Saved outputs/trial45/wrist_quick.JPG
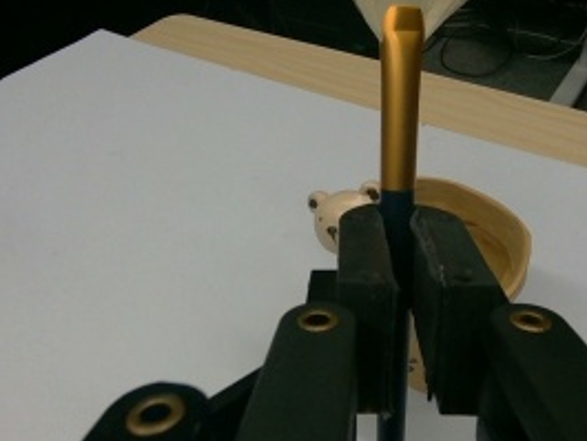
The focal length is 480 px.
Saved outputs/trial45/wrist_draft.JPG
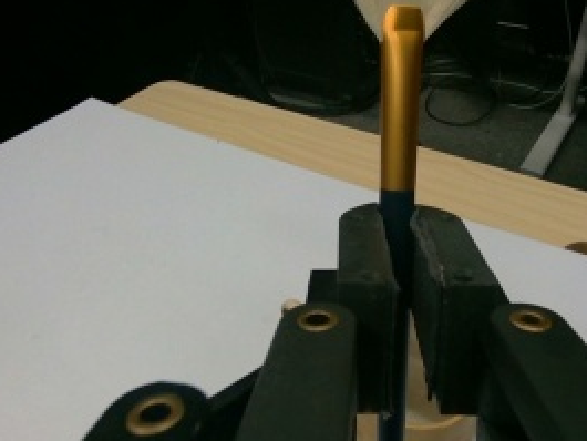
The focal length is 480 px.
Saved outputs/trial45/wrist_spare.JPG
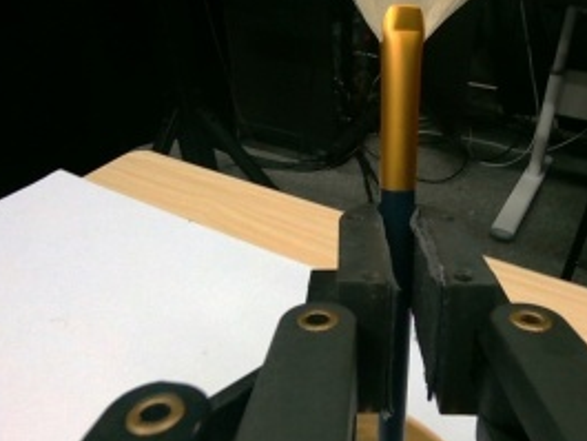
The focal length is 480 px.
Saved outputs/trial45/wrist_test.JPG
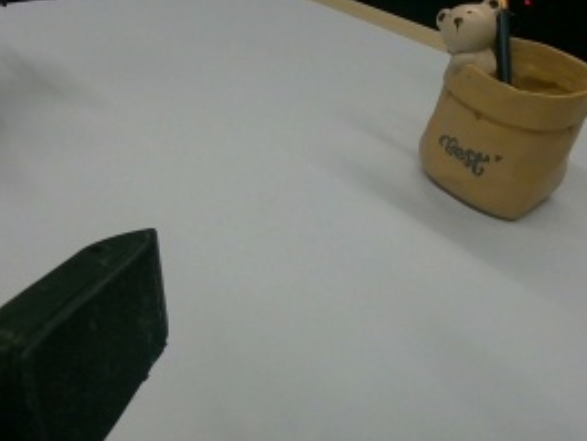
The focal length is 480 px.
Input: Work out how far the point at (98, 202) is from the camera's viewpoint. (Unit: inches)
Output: 10.7
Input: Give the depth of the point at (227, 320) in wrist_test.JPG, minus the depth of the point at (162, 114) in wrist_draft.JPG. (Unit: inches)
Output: -14.4
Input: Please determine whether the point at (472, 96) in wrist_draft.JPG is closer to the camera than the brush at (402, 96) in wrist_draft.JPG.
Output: no
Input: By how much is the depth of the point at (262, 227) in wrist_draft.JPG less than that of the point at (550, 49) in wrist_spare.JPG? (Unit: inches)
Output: 45.3
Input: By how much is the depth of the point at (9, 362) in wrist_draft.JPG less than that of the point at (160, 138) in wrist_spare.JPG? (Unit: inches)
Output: 48.5
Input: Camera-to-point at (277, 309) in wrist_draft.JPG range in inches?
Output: 12.5
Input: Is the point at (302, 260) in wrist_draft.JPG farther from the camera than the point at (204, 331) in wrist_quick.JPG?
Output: yes
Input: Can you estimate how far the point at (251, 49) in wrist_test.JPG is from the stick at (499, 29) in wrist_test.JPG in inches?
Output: 10.4
